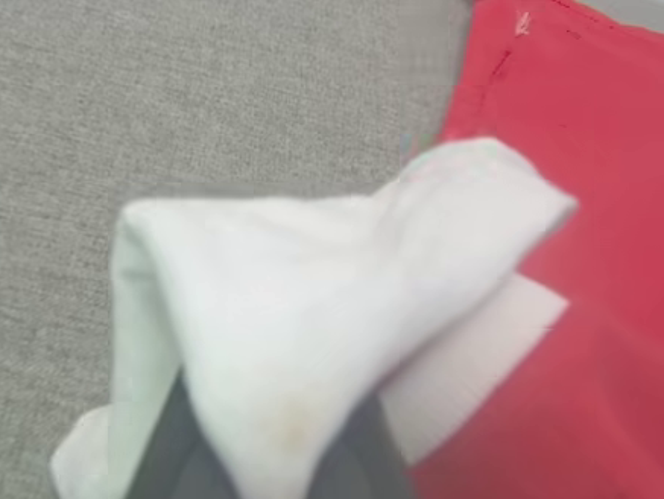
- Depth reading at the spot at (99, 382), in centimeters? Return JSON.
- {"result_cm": 16.0}
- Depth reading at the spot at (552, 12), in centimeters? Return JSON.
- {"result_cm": 33.6}
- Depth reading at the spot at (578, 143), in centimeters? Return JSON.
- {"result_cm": 27.8}
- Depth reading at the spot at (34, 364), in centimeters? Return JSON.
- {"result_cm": 15.8}
